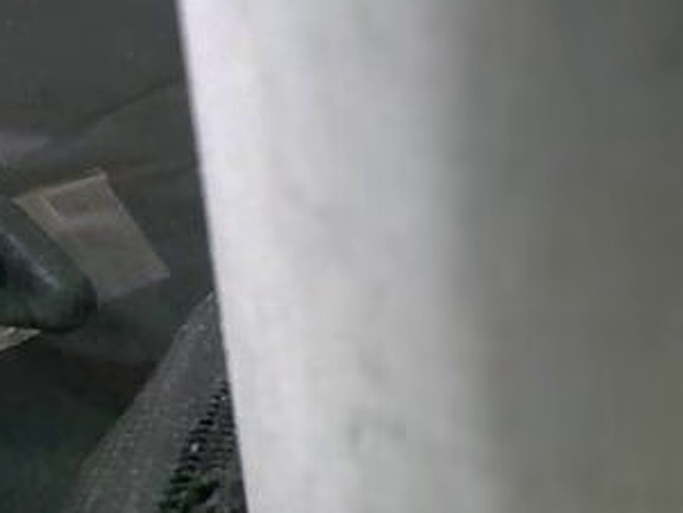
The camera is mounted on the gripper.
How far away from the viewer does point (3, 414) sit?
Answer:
Approximately 28.7cm
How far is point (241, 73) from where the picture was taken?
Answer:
Approximately 5.3cm
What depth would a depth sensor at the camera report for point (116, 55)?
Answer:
Approximately 45.8cm
